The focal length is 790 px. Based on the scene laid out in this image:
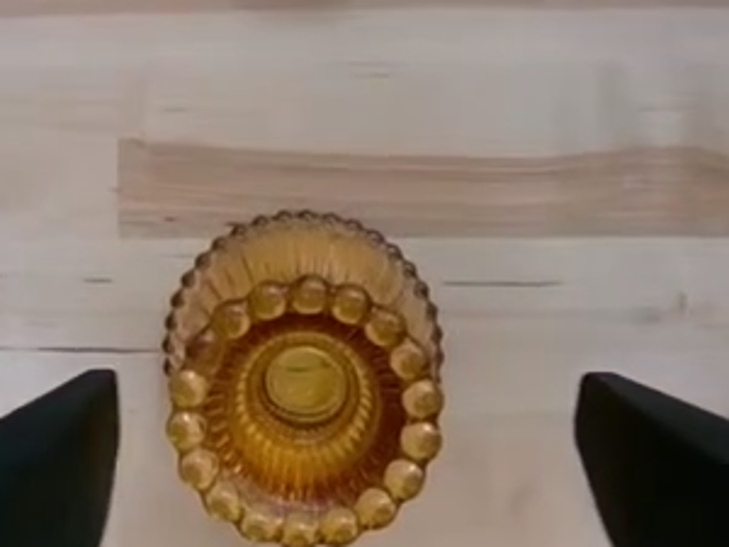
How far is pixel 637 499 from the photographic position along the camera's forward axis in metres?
0.094

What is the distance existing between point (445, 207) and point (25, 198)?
10.6 centimetres

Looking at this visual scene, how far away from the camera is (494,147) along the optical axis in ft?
0.660

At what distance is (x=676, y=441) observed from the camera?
0.286ft

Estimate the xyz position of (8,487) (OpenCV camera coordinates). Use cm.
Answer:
(-3.3, 2.0, 6.9)

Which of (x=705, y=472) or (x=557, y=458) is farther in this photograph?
(x=557, y=458)

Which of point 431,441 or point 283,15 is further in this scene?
point 283,15

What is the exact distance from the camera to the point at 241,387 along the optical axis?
0.113m

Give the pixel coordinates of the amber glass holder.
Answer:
[302, 380]

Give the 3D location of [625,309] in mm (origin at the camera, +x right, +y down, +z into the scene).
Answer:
(64, 9, 204)

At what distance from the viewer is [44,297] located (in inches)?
7.55

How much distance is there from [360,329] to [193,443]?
0.028 metres

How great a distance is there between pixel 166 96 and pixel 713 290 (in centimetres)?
14.5

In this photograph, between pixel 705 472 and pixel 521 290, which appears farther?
pixel 521 290

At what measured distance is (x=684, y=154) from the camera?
20.5 centimetres

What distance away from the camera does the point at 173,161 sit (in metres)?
0.195

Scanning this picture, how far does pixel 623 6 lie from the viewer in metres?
0.203

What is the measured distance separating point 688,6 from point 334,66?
0.089 m
